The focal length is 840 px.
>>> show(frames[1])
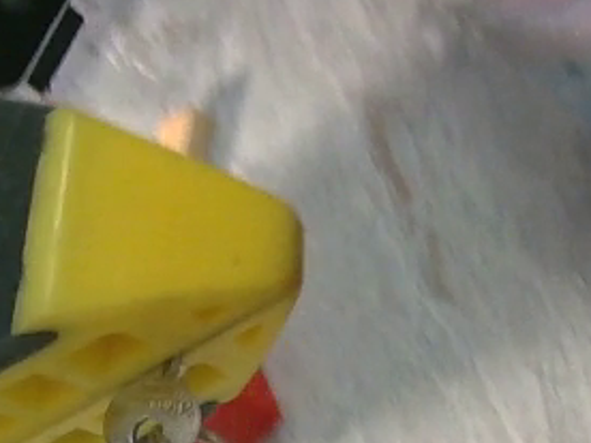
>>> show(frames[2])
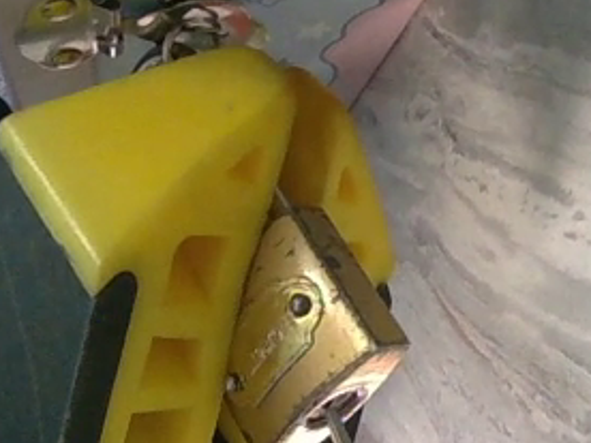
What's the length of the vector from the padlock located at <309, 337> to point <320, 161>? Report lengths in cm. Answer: 2.8 cm.
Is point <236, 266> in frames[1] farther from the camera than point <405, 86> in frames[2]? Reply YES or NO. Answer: NO.
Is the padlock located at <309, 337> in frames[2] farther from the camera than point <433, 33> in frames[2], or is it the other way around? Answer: Point <433, 33> in frames[2].
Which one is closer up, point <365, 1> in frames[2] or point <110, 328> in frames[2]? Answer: Point <110, 328> in frames[2].
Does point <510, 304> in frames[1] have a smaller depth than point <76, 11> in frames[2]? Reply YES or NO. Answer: NO.
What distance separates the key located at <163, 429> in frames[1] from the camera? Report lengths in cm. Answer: 14.0 cm.
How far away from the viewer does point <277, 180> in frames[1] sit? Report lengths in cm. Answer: 40.2 cm.
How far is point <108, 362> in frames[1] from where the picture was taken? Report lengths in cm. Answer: 12.6 cm.
